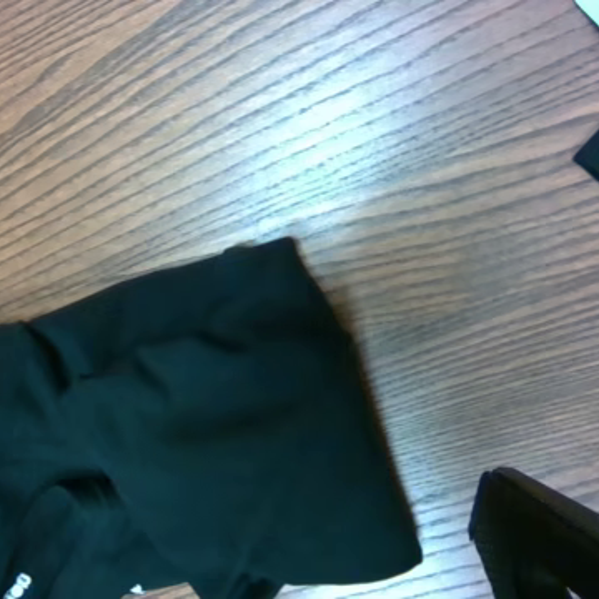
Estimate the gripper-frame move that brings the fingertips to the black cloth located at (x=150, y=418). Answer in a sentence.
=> Measured from the fingertips in the gripper's frame, the black cloth located at (x=150, y=418) lies 3.4 centimeters left, 8.6 centimeters down and 13.6 centimeters forward.
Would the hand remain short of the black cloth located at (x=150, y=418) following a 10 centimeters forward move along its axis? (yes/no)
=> Yes
